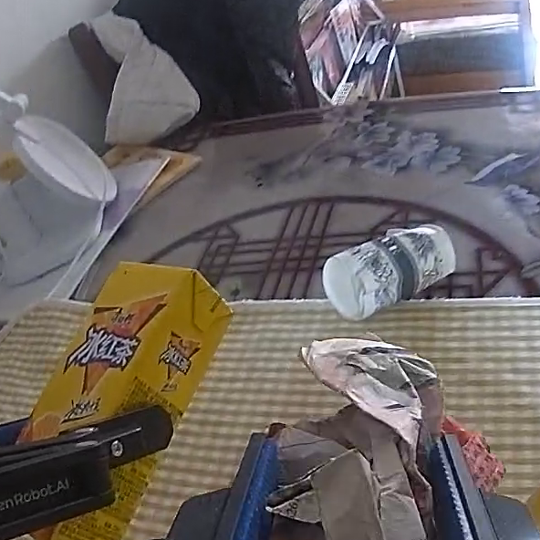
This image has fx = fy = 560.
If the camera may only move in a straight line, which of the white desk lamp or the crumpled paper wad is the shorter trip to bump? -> The crumpled paper wad
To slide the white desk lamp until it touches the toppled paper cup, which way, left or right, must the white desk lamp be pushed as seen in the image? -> Right
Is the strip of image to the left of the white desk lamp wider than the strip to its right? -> No
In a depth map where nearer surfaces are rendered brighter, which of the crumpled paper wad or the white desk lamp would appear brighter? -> The crumpled paper wad
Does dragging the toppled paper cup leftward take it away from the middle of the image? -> No
